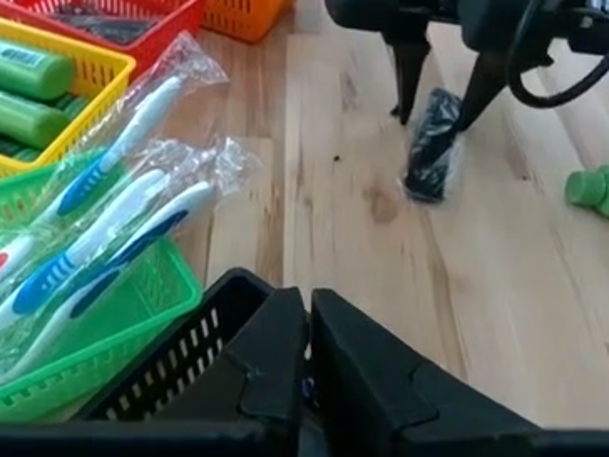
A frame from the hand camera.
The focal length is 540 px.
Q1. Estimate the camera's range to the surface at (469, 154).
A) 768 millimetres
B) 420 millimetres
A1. B

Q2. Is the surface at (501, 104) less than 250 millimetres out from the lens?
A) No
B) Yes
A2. A

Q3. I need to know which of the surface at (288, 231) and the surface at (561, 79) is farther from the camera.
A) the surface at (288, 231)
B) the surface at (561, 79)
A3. B

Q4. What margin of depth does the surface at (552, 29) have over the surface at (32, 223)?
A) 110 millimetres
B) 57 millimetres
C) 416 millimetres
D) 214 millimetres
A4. B

